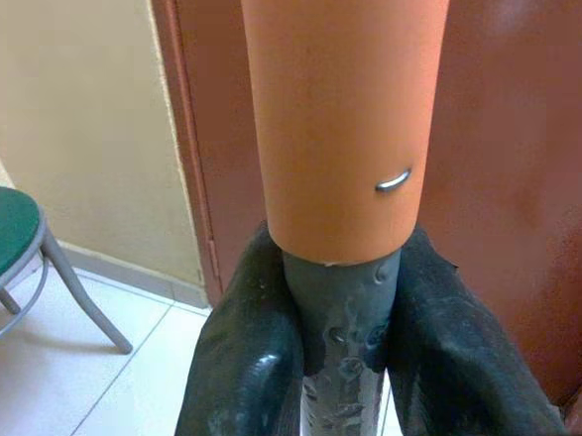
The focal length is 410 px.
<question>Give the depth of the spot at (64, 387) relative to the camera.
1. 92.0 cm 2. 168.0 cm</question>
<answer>1</answer>
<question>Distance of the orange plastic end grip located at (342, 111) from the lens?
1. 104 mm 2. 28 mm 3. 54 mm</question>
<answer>3</answer>
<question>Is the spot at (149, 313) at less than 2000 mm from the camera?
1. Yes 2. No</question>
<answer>1</answer>
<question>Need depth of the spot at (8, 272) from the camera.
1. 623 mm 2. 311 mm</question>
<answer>1</answer>
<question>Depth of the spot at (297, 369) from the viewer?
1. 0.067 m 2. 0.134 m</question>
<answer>1</answer>
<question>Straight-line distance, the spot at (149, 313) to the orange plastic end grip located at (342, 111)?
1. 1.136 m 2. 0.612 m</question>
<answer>1</answer>
